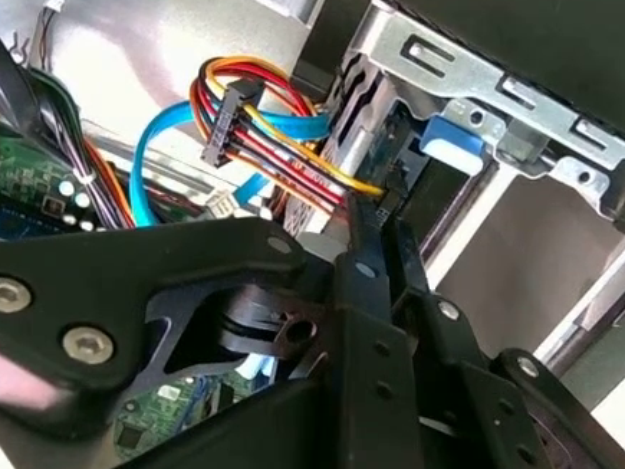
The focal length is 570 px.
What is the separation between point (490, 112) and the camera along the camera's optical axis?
5.66 inches

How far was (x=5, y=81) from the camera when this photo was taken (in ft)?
0.593

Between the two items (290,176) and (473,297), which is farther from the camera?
(473,297)

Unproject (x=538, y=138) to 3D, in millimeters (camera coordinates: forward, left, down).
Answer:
(153, -61, -26)

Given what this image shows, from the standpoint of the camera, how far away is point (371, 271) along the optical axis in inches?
4.81

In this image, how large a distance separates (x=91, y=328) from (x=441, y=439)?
0.056 meters

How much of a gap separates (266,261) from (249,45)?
211 mm

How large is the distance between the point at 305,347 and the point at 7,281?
0.055 metres

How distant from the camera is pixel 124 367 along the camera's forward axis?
0.070 meters

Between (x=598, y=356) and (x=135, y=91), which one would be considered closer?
(x=598, y=356)

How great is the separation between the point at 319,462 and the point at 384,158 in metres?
0.107

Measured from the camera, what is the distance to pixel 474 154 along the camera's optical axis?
14.6 cm

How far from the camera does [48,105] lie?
0.741ft

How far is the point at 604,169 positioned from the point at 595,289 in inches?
1.38

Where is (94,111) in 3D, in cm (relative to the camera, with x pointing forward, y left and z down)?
(30.7, 11.5, -6.4)

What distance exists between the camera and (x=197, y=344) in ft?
0.354

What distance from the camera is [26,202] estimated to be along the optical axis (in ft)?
1.034

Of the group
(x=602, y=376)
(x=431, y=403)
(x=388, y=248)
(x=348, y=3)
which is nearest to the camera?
(x=431, y=403)

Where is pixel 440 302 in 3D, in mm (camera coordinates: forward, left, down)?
(123, -28, 15)

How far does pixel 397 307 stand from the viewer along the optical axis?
12.6 cm

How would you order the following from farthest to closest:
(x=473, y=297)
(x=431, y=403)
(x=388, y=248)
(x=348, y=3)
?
(x=473, y=297), (x=388, y=248), (x=348, y=3), (x=431, y=403)

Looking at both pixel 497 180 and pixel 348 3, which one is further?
pixel 497 180

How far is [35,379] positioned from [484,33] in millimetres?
107
